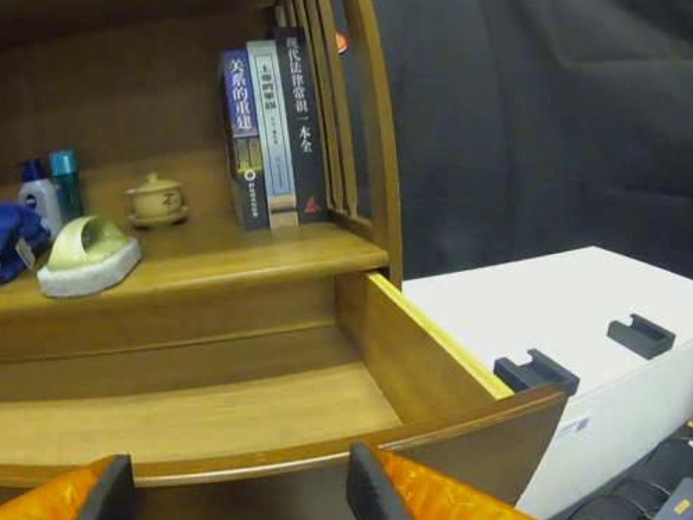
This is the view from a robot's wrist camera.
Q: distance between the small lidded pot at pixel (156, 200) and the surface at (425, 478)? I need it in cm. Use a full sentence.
The real-world distance between the small lidded pot at pixel (156, 200) and the surface at (425, 478) is approximately 58.2 cm.

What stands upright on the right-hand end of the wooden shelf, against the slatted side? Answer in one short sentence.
Three books stand there.

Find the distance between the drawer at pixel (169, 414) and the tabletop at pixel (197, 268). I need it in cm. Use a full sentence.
Between the drawer at pixel (169, 414) and the tabletop at pixel (197, 268), the distance is 15.5 cm.

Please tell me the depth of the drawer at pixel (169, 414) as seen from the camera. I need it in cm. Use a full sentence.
The estimated depth of the drawer at pixel (169, 414) from the camera is 36.0 cm.

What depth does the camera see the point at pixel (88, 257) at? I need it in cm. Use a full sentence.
The point at pixel (88, 257) is at a depth of 33.5 cm.

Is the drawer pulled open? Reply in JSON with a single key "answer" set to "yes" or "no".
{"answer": "yes"}

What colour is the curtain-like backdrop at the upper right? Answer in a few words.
Dark grey or black

